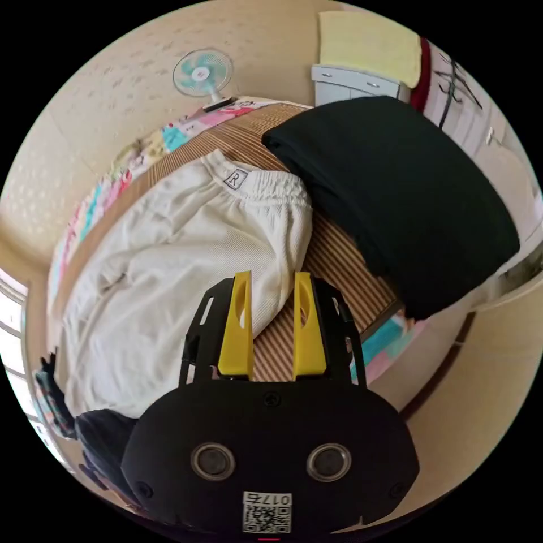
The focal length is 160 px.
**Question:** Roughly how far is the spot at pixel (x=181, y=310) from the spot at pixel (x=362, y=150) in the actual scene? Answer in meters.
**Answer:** Around 0.312 m, point to point.

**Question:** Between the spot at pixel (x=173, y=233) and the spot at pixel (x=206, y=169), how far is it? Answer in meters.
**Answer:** Roughly 0.173 m.

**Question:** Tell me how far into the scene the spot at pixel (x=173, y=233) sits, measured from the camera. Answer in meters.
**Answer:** Estimated at 0.255 m.

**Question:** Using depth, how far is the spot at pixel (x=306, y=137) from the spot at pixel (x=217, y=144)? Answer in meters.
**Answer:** Approximately 0.404 m.

